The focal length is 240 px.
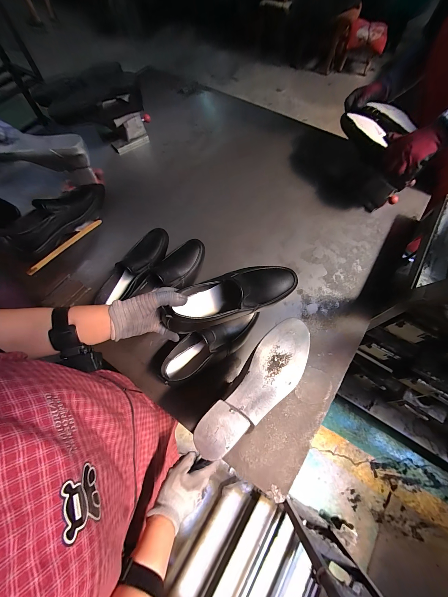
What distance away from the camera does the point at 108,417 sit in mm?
320

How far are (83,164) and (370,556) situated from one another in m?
1.801

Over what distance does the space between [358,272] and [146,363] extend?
66.2cm

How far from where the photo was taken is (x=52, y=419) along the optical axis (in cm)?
22.2

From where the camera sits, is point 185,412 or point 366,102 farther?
point 366,102

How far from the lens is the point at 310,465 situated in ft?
3.687

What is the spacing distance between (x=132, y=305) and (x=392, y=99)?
1145 millimetres

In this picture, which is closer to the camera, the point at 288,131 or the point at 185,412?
the point at 185,412

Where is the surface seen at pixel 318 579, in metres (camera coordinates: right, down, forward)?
(0.223, 0.660, 0.557)

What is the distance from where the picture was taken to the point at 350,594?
1.854 ft

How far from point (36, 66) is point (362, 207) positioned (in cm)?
146.7

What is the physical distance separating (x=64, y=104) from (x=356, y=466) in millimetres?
1895

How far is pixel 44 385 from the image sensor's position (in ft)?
0.778

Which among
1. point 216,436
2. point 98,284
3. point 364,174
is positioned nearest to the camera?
point 216,436

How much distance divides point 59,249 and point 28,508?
29.55 inches

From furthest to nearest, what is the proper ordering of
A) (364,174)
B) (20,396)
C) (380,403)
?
1. (380,403)
2. (364,174)
3. (20,396)

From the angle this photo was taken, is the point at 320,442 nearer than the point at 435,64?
No

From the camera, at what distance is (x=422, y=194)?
31.98 inches

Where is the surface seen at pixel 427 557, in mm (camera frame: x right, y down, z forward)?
(852, 1081, 991)

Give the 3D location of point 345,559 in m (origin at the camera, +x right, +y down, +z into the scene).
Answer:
(0.377, 0.808, 0.733)

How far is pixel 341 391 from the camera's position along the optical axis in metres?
1.122

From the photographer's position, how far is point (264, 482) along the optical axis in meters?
0.512

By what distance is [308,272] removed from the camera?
713 mm
